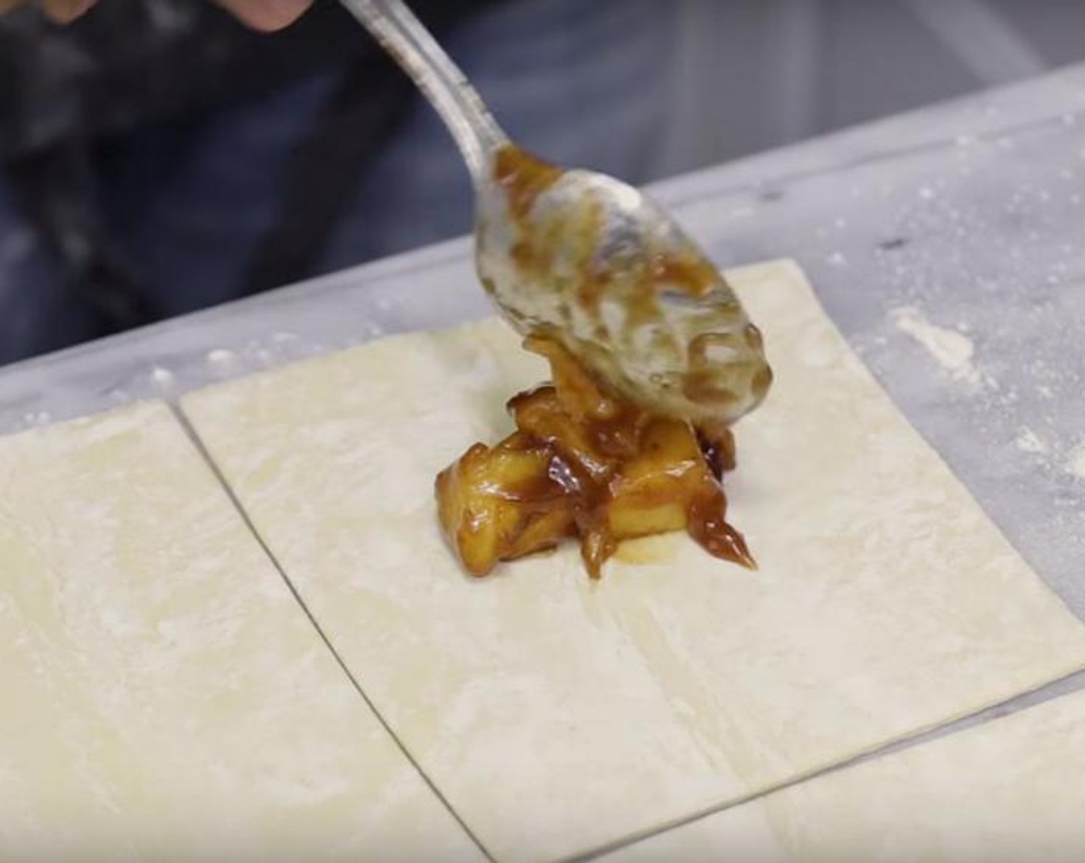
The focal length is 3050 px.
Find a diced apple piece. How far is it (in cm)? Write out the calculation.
Position in the image: (502, 504)
Opposite edges: (445, 533), (550, 478)
Size in the image = sqrt((550 - 445)**2 + (533 - 478)**2) = 119 px
Actual size ~ 2.0 cm
Depth = focal length * actual size / size in the image = 3050 * 2.0 / 119 = 51.3 cm
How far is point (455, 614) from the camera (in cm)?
50.9
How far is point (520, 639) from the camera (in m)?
0.50
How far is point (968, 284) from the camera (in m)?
0.59
